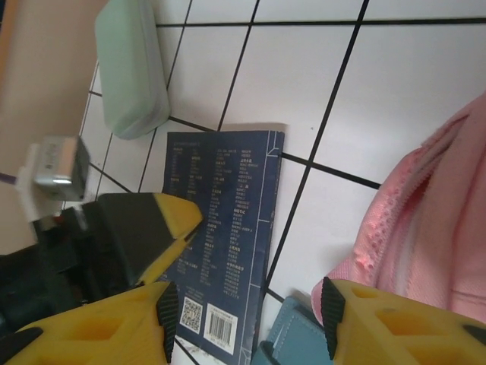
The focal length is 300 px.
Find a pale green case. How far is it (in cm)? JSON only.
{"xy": [135, 100], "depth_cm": 29.4}
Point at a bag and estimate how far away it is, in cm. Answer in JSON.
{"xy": [426, 211], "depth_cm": 15.5}
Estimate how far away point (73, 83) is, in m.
0.474
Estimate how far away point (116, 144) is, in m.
0.394
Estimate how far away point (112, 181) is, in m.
0.393
